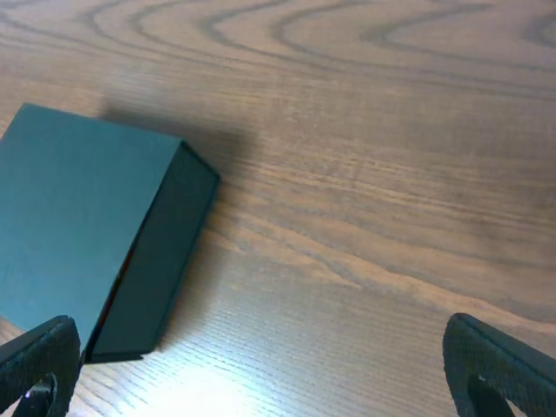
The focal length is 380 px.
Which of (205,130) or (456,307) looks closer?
(456,307)

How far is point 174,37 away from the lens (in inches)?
17.62

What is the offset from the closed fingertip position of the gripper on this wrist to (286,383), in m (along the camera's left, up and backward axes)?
(-0.013, -0.107, -0.209)

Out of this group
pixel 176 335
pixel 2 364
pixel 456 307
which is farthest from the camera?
pixel 176 335

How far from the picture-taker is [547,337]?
270 millimetres

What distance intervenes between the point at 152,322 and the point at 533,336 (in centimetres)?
29.4

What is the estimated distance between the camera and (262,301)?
32.8 centimetres

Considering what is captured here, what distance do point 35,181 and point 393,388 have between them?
0.342 meters

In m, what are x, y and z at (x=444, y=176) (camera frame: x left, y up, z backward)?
(-0.138, 0.027, -0.320)

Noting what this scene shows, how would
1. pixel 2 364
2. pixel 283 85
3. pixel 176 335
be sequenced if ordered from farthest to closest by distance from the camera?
pixel 283 85
pixel 176 335
pixel 2 364

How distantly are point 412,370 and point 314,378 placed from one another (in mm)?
74

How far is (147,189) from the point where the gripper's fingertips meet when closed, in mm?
220

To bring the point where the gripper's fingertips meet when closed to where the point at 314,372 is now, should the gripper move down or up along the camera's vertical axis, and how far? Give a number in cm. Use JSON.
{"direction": "down", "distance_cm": 9.6}

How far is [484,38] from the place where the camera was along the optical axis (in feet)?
1.136

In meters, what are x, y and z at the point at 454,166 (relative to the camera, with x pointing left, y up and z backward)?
(-0.146, 0.035, -0.320)

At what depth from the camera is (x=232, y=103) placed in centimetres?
39.6

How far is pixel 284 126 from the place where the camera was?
0.372m

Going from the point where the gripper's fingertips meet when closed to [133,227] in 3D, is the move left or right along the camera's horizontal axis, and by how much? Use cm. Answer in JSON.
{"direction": "left", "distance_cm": 10.3}

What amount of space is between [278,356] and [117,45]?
422 millimetres

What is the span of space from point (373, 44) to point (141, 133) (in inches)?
9.42

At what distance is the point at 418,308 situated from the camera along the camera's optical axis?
11.63 inches

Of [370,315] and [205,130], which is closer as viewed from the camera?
[370,315]

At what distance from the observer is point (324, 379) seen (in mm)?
298

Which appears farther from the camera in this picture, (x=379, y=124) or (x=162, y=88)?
(x=162, y=88)

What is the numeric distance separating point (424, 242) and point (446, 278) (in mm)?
32

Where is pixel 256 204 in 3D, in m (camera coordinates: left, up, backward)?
(0.021, 0.004, -0.355)

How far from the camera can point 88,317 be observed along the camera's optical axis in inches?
10.40
